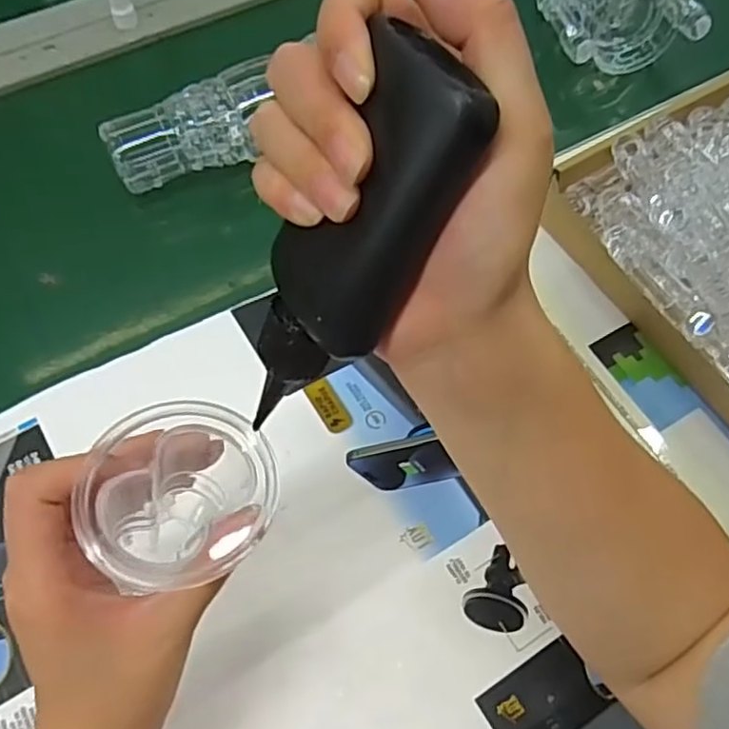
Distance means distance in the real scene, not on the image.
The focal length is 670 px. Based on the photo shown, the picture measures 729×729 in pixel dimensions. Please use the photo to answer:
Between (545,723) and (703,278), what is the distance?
28.8 cm

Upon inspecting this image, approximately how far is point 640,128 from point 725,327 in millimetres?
162

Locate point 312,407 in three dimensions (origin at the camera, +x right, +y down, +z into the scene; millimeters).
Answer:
(-33, 29, 446)

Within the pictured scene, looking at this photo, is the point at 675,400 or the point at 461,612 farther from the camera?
the point at 675,400

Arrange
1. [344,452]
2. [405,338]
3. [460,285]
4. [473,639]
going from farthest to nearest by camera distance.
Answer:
[344,452], [473,639], [405,338], [460,285]

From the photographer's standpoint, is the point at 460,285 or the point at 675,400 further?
the point at 675,400

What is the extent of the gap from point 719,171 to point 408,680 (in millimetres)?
391

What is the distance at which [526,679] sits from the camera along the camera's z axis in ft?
1.19

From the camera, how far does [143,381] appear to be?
467mm

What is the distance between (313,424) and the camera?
0.44 metres

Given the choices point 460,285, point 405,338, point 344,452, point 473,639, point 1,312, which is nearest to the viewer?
point 460,285

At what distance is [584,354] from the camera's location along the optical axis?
0.46m

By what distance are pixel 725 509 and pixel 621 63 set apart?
1.367 feet

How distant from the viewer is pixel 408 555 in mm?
399

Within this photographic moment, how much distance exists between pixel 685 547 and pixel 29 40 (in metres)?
0.66

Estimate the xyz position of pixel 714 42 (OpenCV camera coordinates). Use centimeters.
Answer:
(51.2, -47.0, 96.5)

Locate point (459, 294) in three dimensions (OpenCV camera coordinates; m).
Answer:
(0.028, -0.020, 0.198)

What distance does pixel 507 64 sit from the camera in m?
0.18

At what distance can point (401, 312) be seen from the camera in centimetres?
21.2

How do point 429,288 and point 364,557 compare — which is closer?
point 429,288

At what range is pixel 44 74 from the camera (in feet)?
2.06

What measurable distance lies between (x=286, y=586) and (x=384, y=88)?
0.29 metres

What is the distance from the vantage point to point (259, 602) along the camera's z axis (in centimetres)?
38.9
